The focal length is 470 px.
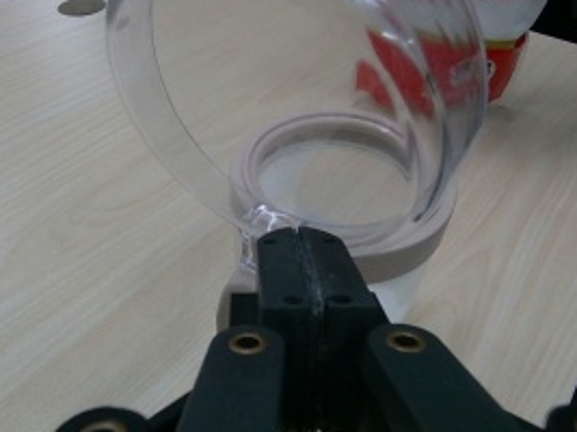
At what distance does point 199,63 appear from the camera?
1.334ft

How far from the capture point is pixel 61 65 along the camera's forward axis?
15.20 inches

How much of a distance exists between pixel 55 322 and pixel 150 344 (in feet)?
0.159

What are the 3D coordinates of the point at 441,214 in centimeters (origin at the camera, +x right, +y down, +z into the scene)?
(4.8, 0.0, 15.2)

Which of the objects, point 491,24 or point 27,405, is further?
point 491,24

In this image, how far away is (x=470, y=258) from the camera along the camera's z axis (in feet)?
0.870

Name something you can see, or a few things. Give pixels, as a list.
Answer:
- lid [299, 93]

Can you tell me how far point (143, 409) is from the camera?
191 millimetres

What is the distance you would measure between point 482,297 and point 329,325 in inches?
7.59

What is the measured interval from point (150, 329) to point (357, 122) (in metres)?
0.134

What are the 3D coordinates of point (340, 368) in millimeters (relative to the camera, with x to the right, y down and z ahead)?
(9, 26, 80)

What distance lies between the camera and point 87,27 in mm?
444

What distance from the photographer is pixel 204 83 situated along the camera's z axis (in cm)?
38.2

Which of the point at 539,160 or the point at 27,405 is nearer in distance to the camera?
the point at 27,405

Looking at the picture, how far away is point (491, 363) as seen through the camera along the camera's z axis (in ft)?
0.720

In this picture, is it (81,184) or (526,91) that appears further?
(526,91)

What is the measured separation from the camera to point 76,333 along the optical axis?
213mm

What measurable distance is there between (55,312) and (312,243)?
0.534 feet
